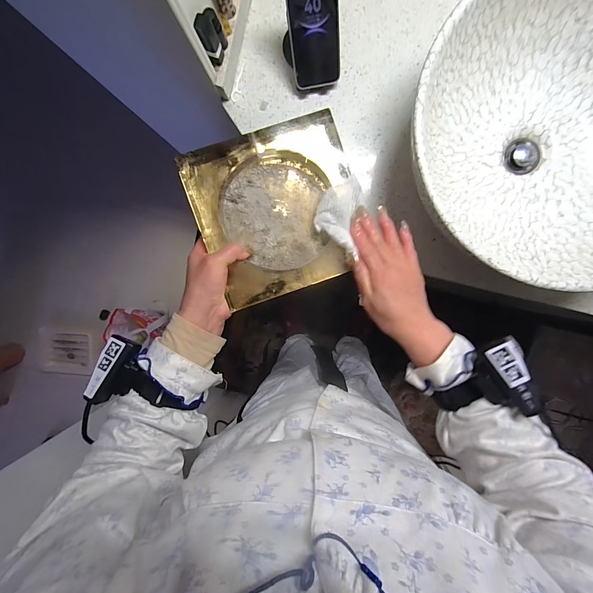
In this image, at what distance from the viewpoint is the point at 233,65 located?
0.561 meters

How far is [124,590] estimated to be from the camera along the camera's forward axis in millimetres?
165

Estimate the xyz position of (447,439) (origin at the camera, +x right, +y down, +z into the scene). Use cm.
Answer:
(16.2, 15.4, 32.2)

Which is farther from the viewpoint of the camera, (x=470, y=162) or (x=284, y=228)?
(x=470, y=162)

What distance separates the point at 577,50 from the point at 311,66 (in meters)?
0.403

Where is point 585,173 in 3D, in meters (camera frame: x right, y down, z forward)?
(0.465, -0.199, 0.484)

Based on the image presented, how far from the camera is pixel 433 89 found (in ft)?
1.364

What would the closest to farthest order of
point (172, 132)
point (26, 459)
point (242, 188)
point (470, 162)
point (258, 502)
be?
1. point (258, 502)
2. point (242, 188)
3. point (470, 162)
4. point (26, 459)
5. point (172, 132)

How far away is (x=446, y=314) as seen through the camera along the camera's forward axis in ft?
4.390

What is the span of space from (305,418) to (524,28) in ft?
2.038

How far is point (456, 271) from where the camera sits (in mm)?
564

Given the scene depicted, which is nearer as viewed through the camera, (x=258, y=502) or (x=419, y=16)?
(x=258, y=502)

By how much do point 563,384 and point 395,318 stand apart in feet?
4.861

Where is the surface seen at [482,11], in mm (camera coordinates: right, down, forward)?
(248, -378, 399)

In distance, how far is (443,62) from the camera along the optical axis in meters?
0.408

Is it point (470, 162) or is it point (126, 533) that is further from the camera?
point (470, 162)

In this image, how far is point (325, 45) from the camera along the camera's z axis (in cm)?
49.2

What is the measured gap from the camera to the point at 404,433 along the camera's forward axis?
13.85 inches

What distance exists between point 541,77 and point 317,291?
0.829 m

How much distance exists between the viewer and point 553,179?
1.631 feet

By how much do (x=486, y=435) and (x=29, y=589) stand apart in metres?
0.364

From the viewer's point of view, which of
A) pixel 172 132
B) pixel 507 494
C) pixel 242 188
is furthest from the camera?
pixel 172 132

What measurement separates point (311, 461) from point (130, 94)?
2.993ft
